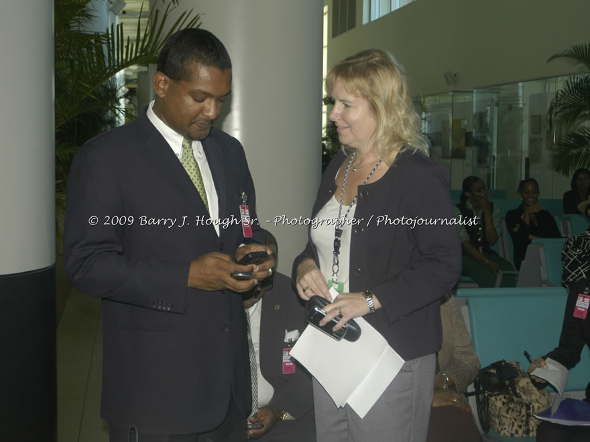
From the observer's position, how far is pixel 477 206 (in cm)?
775

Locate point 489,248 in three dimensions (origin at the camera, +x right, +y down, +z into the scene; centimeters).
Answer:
(217, 31, 777)

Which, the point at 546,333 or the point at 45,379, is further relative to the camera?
the point at 546,333

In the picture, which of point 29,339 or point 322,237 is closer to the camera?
point 322,237

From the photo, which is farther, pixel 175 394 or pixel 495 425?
pixel 495 425

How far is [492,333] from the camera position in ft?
12.2

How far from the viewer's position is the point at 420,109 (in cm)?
1664

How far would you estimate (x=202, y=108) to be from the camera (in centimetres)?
194

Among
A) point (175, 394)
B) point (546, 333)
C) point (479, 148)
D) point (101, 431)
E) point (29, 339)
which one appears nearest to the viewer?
point (175, 394)

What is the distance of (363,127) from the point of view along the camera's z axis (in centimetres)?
213

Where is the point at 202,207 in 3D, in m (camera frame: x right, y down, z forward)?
(-0.26, -0.04, 1.92)

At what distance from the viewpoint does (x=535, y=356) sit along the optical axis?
3.80m

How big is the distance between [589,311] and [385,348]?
2.02m

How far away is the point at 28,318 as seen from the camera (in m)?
2.97

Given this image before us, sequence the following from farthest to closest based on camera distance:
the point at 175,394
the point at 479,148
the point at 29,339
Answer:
the point at 479,148 > the point at 29,339 > the point at 175,394

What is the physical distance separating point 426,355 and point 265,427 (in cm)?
118

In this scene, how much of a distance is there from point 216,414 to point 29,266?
1.41 meters

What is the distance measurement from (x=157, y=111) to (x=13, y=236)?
1217 mm

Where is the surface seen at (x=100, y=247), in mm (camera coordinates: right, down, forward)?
(-507, 69, 1797)

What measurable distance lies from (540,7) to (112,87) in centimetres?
712

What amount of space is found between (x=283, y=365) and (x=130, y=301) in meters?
1.38

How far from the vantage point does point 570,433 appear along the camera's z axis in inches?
127

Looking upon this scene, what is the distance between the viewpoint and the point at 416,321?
81.7 inches
